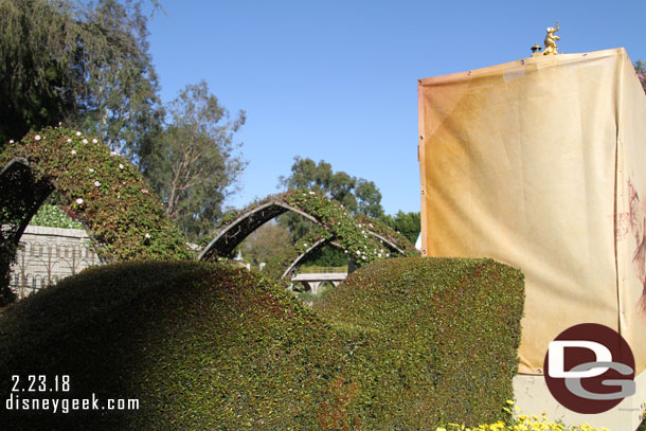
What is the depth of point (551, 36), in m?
4.730
